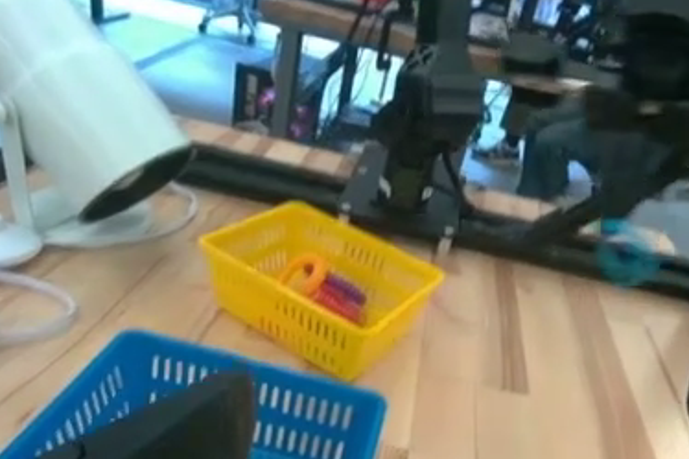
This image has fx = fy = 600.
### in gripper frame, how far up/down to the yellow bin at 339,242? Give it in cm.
8 centimeters down.

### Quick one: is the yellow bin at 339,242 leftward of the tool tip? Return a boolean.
True

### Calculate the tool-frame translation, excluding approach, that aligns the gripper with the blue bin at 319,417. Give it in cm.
7 centimeters left; 13 centimeters down.

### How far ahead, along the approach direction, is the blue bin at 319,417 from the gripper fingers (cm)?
Approximately 20 centimeters.

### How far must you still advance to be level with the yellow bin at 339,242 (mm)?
Approximately 387 millimeters.

